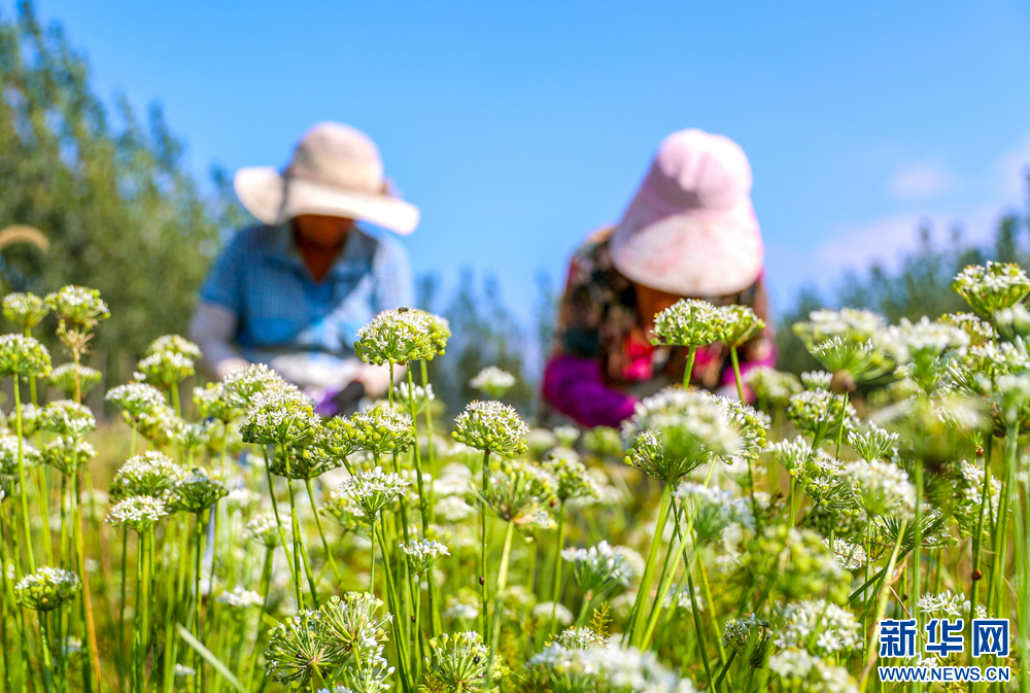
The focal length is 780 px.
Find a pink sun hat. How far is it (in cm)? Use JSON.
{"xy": [691, 219], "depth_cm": 147.1}
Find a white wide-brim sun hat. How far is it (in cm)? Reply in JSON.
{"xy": [325, 182], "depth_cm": 165.0}
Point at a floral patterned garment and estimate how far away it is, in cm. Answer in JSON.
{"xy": [627, 343], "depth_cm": 178.0}
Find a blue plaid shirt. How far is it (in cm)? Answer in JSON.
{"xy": [300, 298], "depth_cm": 165.5}
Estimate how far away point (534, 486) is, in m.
0.779
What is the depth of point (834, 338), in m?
0.709
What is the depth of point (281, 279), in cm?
164.9
